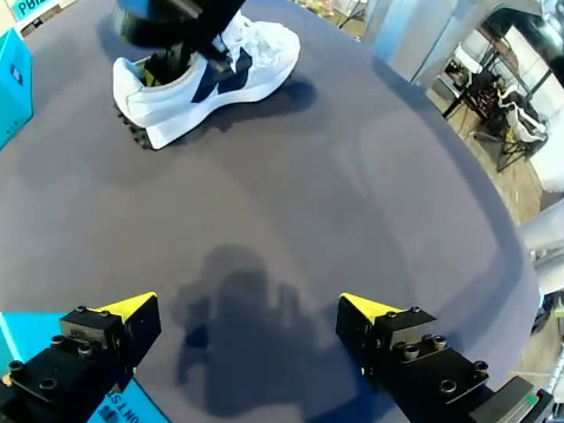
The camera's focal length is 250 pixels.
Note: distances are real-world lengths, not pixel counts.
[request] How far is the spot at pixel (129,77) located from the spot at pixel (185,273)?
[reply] 22.6 centimetres.
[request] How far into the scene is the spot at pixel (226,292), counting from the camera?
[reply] 25.2 centimetres.
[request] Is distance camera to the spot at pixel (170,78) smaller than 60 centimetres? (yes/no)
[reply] Yes.
